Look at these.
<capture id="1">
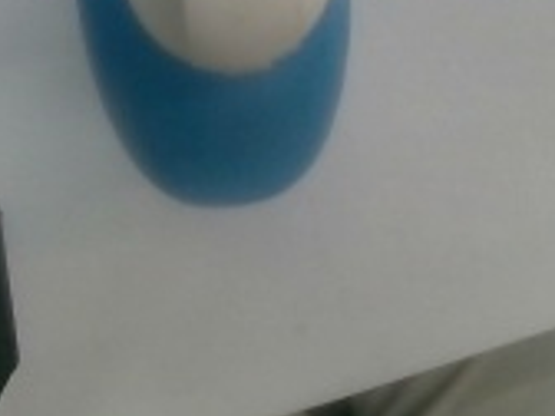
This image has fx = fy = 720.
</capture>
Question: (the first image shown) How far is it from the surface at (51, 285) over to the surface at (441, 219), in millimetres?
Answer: About 174 millimetres

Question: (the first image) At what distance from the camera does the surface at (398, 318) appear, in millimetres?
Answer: About 334 millimetres

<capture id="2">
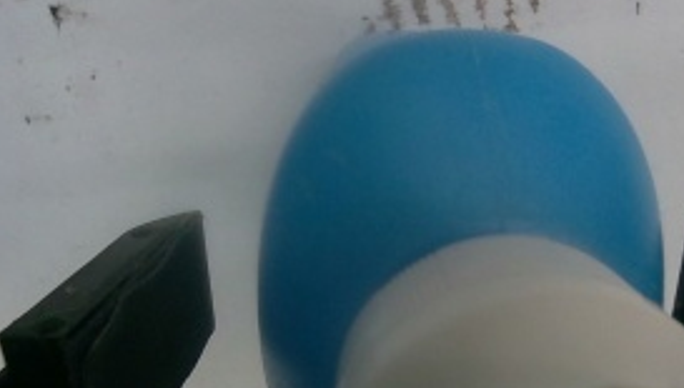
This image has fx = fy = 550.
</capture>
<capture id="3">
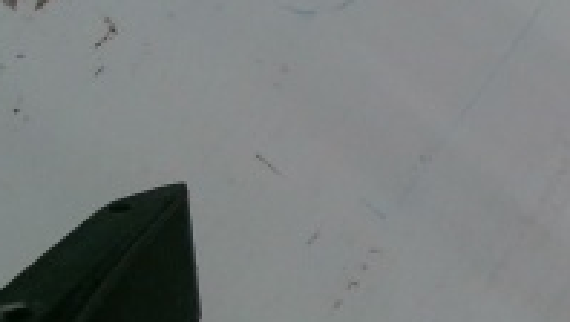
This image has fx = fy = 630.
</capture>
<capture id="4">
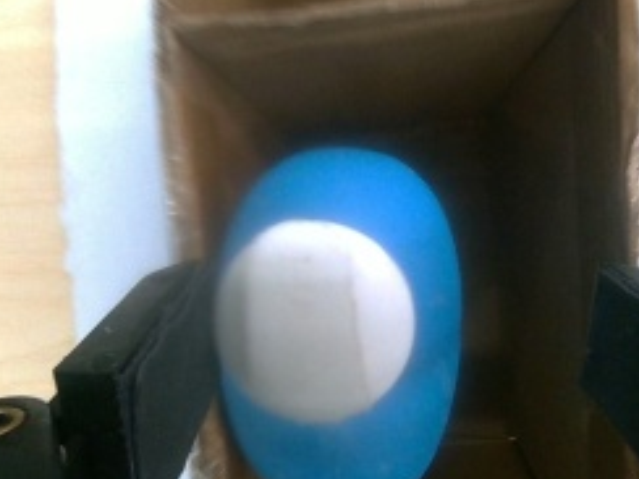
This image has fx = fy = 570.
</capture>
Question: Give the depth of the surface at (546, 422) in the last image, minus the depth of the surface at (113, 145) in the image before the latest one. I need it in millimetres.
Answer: -118 millimetres

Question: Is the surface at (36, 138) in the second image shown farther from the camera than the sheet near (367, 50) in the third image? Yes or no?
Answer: No

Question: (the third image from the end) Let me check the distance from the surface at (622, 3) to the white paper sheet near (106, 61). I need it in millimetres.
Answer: About 203 millimetres

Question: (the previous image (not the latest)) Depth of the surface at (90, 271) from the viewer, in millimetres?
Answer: About 74 millimetres

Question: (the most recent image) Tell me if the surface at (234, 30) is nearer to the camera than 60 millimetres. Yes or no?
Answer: No

